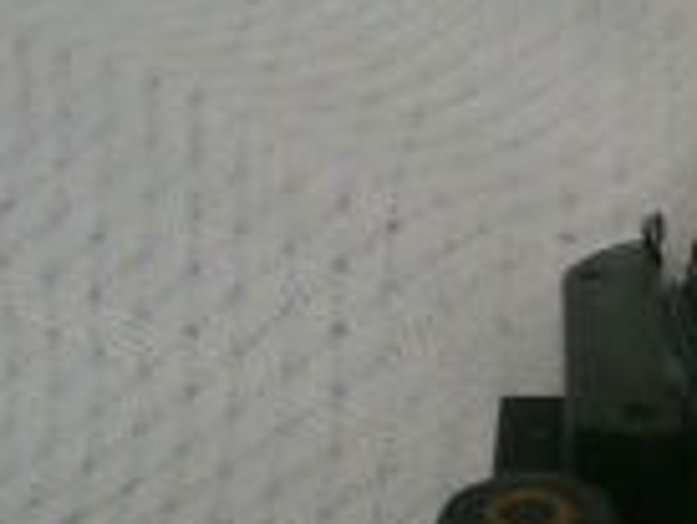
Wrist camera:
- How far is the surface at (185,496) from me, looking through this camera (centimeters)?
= 12.1
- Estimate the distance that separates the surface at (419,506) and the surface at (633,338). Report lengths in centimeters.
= 3.3
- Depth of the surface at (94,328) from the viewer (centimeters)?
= 13.8
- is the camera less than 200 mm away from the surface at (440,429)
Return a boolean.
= True
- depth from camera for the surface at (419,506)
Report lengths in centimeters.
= 10.8
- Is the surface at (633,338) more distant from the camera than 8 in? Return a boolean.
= False
